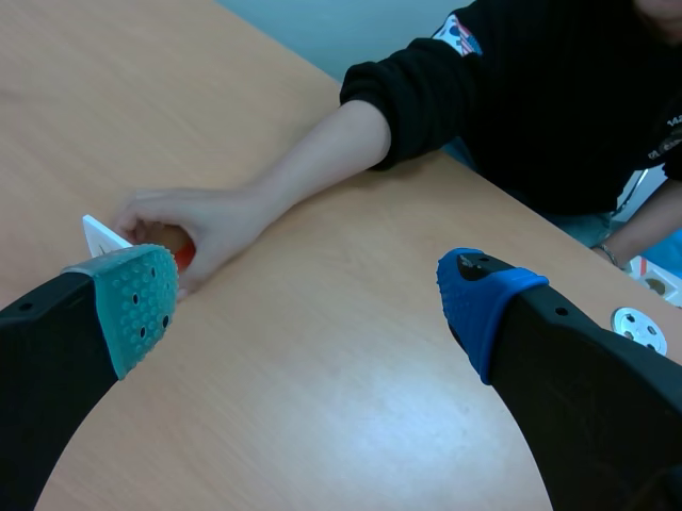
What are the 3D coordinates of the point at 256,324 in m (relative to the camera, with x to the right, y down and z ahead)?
(-0.089, 0.069, 0.406)

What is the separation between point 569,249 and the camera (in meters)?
0.595

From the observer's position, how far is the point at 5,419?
7.6 cm

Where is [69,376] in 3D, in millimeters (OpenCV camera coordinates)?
(-61, 27, 91)

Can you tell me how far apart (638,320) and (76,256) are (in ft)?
2.203

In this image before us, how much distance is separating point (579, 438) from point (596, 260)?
24.06 inches

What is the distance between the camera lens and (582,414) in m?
0.076

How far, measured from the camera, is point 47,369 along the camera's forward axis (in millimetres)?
84

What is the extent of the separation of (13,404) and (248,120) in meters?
0.539

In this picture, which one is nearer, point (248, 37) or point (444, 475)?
point (444, 475)

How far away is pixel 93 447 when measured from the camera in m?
0.316

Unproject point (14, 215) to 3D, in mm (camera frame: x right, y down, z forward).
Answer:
(-328, -37, 404)

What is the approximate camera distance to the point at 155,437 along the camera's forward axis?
33.1 cm

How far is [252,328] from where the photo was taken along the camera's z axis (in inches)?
15.85

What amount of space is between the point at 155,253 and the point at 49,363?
0.140 ft

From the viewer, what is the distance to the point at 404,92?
49.3cm

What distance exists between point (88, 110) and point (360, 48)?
2.452ft

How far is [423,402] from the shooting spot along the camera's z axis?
40.5 centimetres

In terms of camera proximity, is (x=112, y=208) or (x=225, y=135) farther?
(x=225, y=135)

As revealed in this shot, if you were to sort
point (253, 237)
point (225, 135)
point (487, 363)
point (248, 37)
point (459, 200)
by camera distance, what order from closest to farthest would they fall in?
1. point (487, 363)
2. point (253, 237)
3. point (225, 135)
4. point (459, 200)
5. point (248, 37)

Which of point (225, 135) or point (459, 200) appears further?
point (459, 200)

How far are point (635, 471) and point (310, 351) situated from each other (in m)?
0.355

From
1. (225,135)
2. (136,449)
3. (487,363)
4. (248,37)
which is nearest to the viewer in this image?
(487,363)
